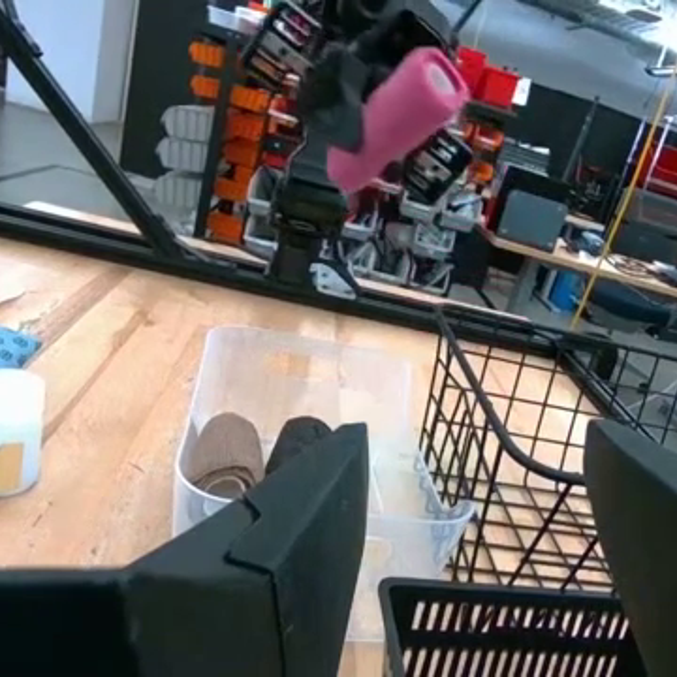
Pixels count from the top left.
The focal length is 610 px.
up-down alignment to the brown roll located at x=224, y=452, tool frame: 0.119 m down
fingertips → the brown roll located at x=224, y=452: 0.257 m
